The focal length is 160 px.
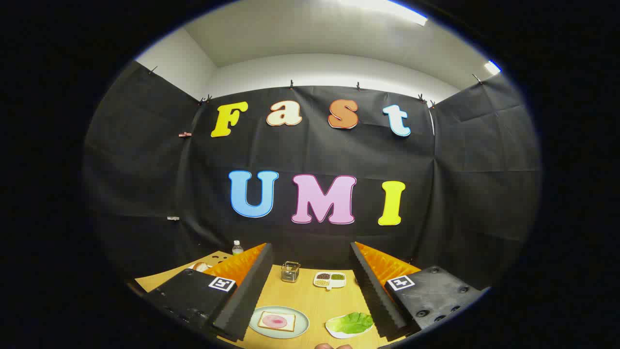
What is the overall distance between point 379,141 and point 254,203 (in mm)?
888

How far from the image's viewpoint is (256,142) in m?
0.940

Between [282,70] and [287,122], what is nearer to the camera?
[287,122]

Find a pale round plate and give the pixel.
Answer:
[301, 325]

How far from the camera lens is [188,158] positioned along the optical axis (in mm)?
929

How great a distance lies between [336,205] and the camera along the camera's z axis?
2.861ft

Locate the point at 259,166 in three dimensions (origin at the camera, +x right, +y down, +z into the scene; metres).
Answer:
(-0.333, -0.097, 0.918)

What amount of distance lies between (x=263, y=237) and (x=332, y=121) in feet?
3.038

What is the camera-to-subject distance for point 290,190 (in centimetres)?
89.4

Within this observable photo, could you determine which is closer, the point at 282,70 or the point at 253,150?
the point at 253,150

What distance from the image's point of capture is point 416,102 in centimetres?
96.0

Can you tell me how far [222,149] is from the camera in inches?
37.16

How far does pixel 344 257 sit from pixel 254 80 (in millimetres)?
1730

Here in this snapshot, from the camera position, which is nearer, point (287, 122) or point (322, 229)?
point (322, 229)

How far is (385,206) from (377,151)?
0.384m

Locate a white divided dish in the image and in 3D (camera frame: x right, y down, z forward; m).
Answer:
[330,280], at (0.079, 0.574, 0.651)

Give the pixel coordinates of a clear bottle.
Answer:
[237, 248]

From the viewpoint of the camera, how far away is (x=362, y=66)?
41.43 inches

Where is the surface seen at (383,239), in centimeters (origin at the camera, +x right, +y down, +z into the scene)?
(41.9, 40.6, 84.4)

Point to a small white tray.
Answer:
[338,334]

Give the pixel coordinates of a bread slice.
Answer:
[276,321]

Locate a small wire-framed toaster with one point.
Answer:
(290, 271)

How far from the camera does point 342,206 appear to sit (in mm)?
871
